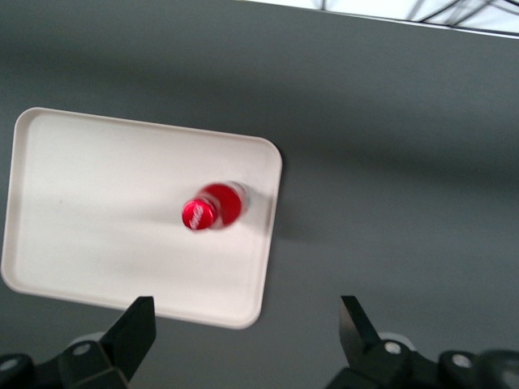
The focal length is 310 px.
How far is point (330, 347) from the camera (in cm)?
44.5
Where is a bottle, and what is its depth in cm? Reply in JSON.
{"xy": [212, 207], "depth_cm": 27.1}
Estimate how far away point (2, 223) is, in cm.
44.7
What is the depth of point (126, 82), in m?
0.430
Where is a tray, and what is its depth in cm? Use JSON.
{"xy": [97, 203], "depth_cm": 43.9}
